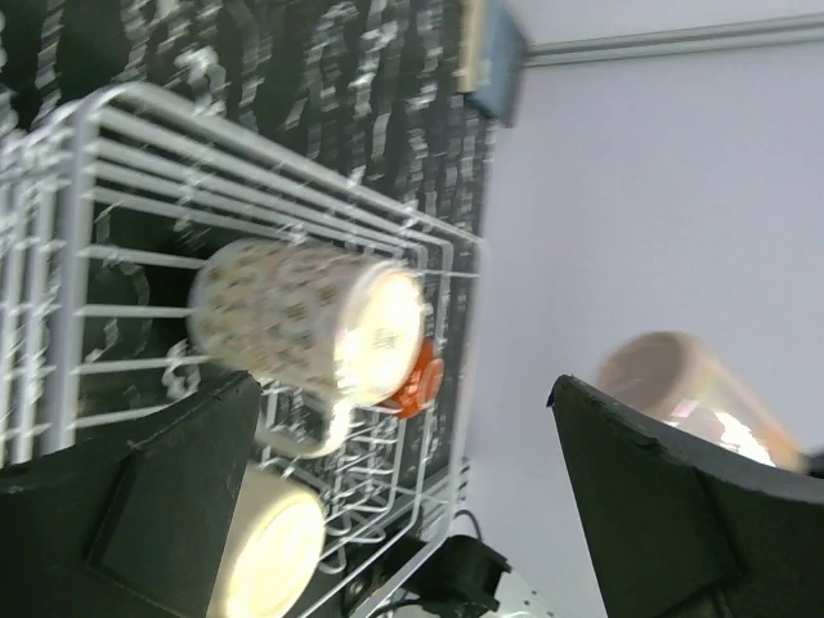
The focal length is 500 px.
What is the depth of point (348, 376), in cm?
26.3
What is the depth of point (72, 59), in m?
0.25
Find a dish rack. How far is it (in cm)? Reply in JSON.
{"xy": [133, 183], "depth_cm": 28.1}
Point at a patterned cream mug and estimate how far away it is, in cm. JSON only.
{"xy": [316, 318], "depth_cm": 26.4}
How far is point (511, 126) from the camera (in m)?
0.89
